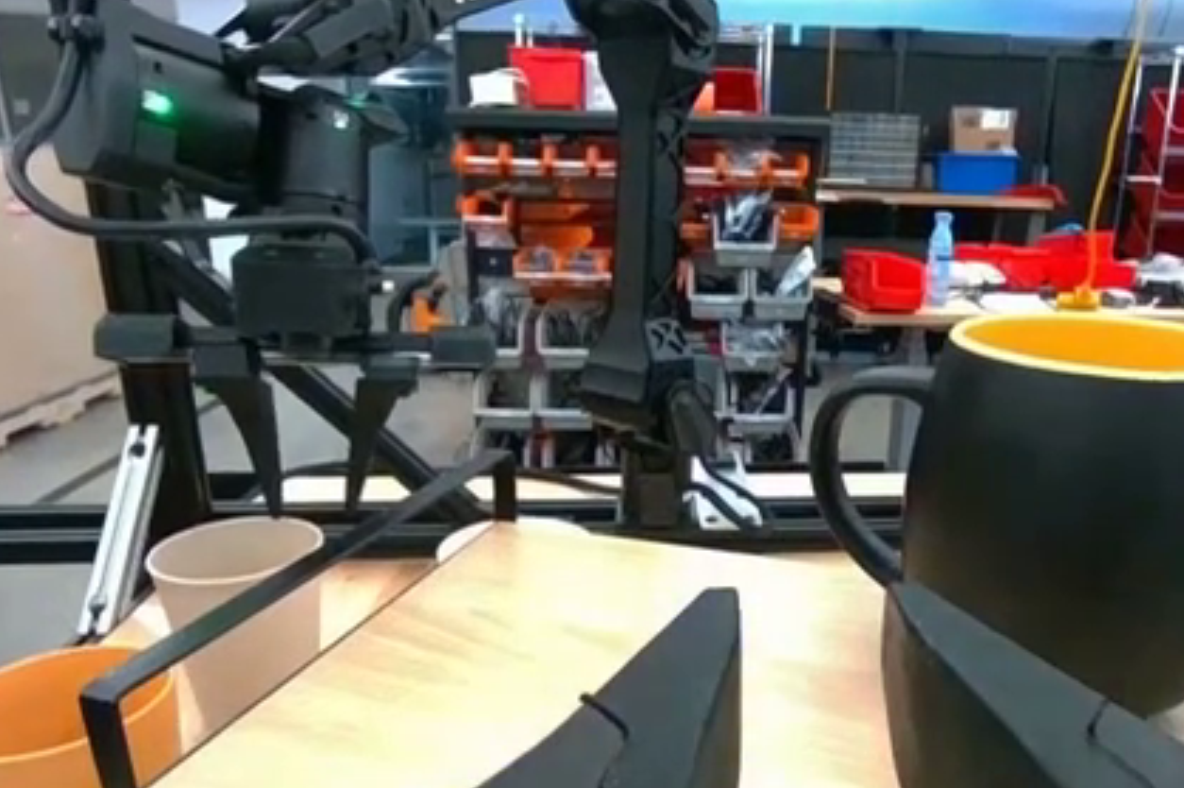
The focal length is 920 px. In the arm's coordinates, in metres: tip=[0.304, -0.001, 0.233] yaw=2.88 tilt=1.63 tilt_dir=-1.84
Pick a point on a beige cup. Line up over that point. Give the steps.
Beige cup: pixel (216, 559)
Where the gripper would land: below the image
Error right in the image ≈ -0.264 m
Error up in the image ≈ 0.327 m
Image right, in the arm's axes = (cos(yaw), sin(yaw)) = (cos(2.88), sin(2.88)) = (-0.966, 0.259)
Image up, in the arm's axes = (-sin(yaw), cos(yaw)) = (-0.259, -0.966)
Move = error right × image right + error up × image up = -0.264 × (-0.966, 0.259) + 0.327 × (-0.259, -0.966) = (0.170, -0.384) m
Target = tip + move = (0.304, -0.001) + (0.170, -0.384) = (0.474, -0.385) m
Length of the move = √(0.170² + (-0.384)²) = 0.420 m
Lined up already (within 0.02 m)? 0.420 ≥ 0.02, so no
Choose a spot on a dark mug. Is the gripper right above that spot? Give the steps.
Dark mug: pixel (1097, 452)
Where the gripper would land: below the image
Error right in the image ≈ 0.081 m
Error up in the image ≈ 0.113 m
Image right, in the arm's axes = (cos(yaw), sin(yaw)) = (cos(2.88), sin(2.88)) = (-0.966, 0.259)
Image up, in the arm's axes = (-sin(yaw), cos(yaw)) = (-0.259, -0.966)
Move = error right × image right + error up × image up = 0.081 × (-0.966, 0.259) + 0.113 × (-0.259, -0.966) = (-0.108, -0.088) m
Target = tip + move = (0.304, -0.001) + (-0.108, -0.088) = (0.196, -0.089) m
Length of the move = √((-0.108)² + (-0.088)²) = 0.139 m
Lined up (within 0.02 m)? 0.139 ≥ 0.02, so no
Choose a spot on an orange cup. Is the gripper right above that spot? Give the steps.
Orange cup: pixel (1, 732)
Where the gripper would land: below the image
Error right in the image ≈ -0.293 m
Error up in the image ≈ 0.212 m
Image right, in the arm's axes = (cos(yaw), sin(yaw)) = (cos(2.88), sin(2.88)) = (-0.966, 0.259)
Image up, in the arm's axes = (-sin(yaw), cos(yaw)) = (-0.259, -0.966)
Move = error right × image right + error up × image up = -0.293 × (-0.966, 0.259) + 0.212 × (-0.259, -0.966) = (0.228, -0.281) m
Target = tip + move = (0.304, -0.001) + (0.228, -0.281) = (0.532, -0.282) m
Length of the move = √(0.228² + (-0.281)²) = 0.362 m
Lined up (within 0.02 m)? 0.362 ≥ 0.02, so no
